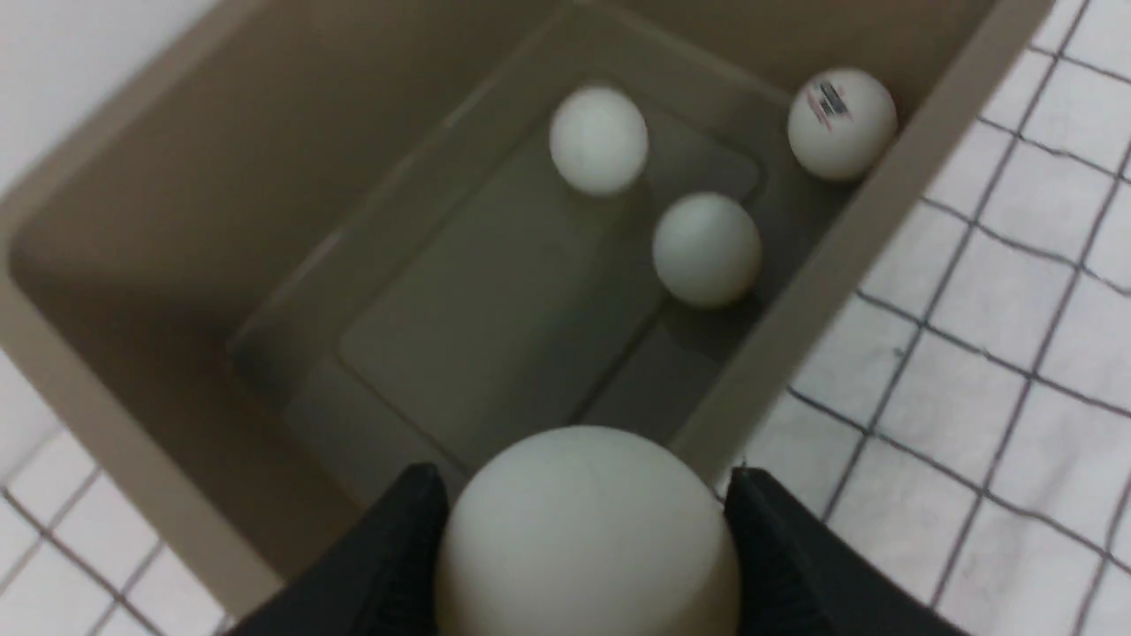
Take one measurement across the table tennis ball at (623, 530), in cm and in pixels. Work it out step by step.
Actual size ~ 3.6 cm
Opposite edges: (445, 530), (728, 530)
Size in pixels = 728 - 445 = 283 px
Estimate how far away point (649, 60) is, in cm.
37.3
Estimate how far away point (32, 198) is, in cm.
25.5
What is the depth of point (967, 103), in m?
0.236
